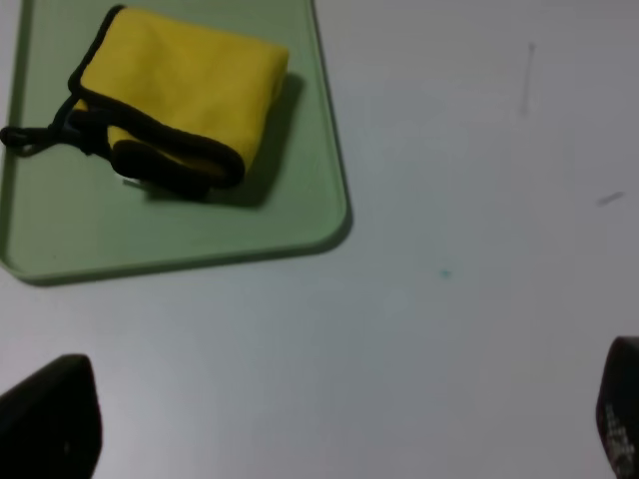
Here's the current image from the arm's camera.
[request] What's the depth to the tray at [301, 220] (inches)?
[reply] About 18.3 inches from the camera.
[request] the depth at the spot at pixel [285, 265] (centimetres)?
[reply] Depth: 45.0 centimetres.
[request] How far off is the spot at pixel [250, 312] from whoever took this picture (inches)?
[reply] The camera is 17.0 inches from the spot at pixel [250, 312].
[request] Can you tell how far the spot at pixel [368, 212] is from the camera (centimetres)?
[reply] The spot at pixel [368, 212] sits about 47.0 centimetres away.
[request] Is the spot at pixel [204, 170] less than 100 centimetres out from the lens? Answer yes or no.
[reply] Yes.
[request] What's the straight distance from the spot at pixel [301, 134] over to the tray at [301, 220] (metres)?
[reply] Roughly 0.081 metres in a straight line.
